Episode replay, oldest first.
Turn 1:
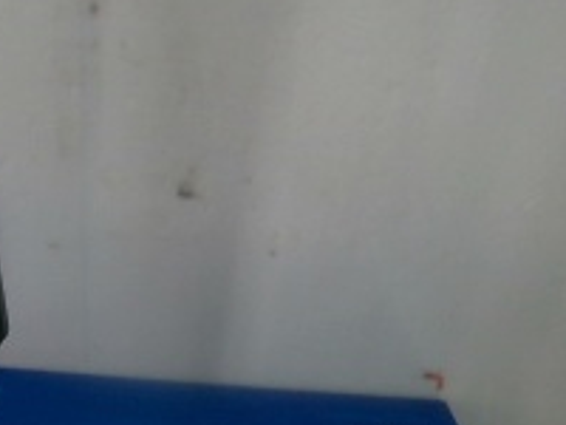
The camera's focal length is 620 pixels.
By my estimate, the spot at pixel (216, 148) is twenty-three centimetres from the camera.
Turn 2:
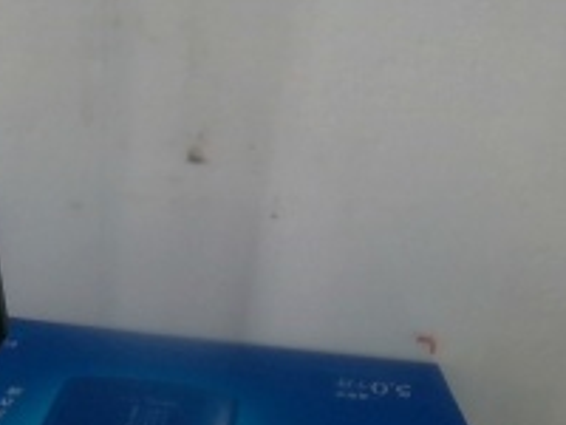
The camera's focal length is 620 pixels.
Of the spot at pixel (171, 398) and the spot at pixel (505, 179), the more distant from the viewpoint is the spot at pixel (505, 179).
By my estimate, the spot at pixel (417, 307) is twenty-eight centimetres from the camera.
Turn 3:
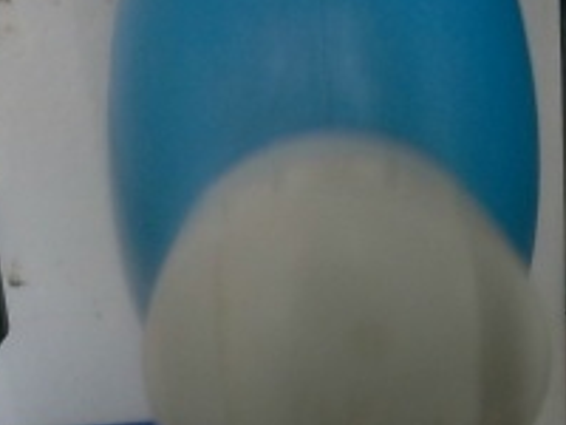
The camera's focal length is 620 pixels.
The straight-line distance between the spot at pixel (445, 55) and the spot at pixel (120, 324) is twenty-six centimetres.
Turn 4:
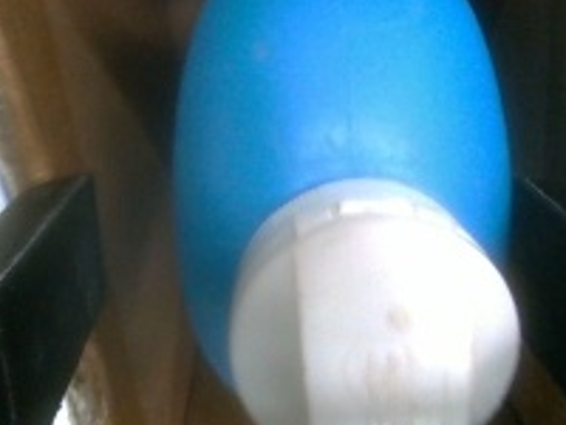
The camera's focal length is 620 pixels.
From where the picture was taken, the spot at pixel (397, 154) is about seven centimetres away.
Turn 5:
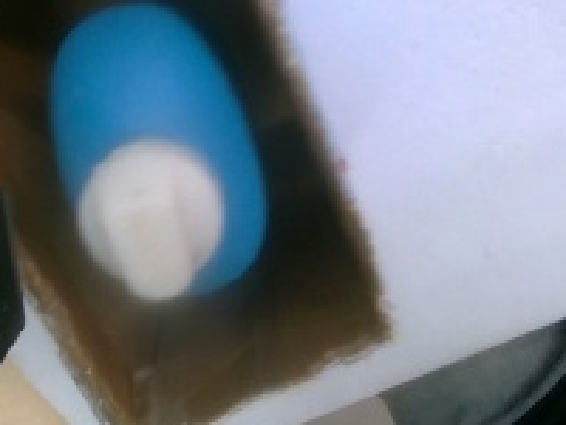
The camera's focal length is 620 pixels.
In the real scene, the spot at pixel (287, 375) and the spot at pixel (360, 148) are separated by seventeen centimetres, point to point.
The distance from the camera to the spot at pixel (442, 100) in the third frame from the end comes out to eight centimetres.
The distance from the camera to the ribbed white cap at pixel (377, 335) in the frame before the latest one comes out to five centimetres.
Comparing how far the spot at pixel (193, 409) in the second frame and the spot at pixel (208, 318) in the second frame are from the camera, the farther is the spot at pixel (208, 318) in the second frame.
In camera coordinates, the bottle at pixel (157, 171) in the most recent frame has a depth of thirteen centimetres.
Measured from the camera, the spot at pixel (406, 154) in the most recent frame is thirty-four centimetres away.
